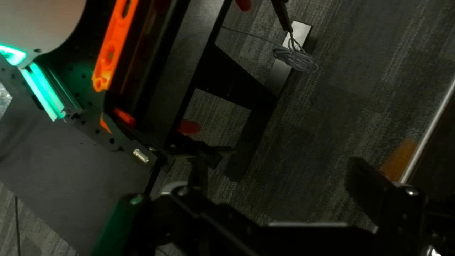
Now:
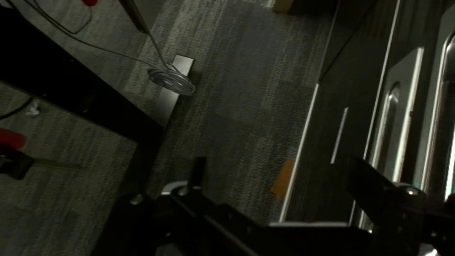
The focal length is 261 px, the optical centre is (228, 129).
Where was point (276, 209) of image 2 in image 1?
hidden
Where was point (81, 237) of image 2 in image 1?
hidden
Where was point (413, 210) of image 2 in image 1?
on the gripper
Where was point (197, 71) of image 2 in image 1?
[312, 37]
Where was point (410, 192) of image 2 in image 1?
on the gripper
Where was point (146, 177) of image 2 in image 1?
[257, 140]
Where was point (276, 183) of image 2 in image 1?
[387, 162]
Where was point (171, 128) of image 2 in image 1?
[282, 95]
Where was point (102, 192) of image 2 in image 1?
[219, 146]
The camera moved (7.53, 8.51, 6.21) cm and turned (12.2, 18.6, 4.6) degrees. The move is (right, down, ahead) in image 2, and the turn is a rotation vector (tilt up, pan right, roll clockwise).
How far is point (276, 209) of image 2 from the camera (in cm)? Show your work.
Match in image 1: hidden, so can't triangulate
Estimated depth ≈ 82.0 cm
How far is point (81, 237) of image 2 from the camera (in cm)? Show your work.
Match in image 1: hidden, so can't triangulate
Estimated depth ≈ 84.6 cm
